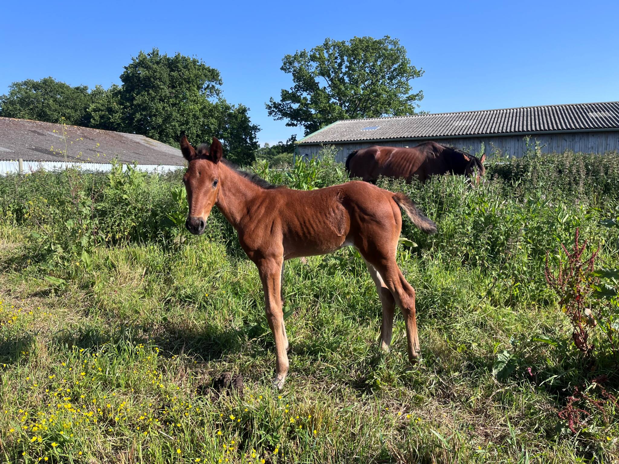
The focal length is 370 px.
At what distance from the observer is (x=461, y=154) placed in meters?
8.68

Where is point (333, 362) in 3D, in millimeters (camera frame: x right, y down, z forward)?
(219, 1208, 3389)

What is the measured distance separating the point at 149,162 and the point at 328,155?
86.3 feet

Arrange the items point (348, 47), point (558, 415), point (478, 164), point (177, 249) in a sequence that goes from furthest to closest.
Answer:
point (348, 47) → point (478, 164) → point (177, 249) → point (558, 415)

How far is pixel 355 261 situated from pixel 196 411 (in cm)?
285

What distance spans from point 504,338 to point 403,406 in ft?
4.60

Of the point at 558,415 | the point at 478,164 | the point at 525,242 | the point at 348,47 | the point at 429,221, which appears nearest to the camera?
the point at 558,415

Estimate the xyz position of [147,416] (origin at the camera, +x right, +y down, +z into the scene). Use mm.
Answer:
(-1201, 1366, 2717)

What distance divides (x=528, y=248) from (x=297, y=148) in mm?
22469

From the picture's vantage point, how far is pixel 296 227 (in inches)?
134

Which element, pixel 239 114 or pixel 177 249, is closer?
pixel 177 249

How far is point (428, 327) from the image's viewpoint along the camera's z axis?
3838 millimetres

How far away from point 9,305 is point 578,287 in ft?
20.0

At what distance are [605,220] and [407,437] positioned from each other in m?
2.09

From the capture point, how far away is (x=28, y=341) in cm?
378

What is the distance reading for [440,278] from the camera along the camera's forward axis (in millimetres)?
4402

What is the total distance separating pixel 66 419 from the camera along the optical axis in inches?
102

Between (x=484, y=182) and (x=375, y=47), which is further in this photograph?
(x=375, y=47)

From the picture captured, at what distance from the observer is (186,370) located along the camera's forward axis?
3.41 metres

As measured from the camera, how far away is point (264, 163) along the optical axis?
20.9 ft

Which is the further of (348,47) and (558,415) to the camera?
(348,47)

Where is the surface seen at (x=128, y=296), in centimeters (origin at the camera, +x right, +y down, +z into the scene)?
(-228, 82, 465)

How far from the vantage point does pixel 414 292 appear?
3457 mm
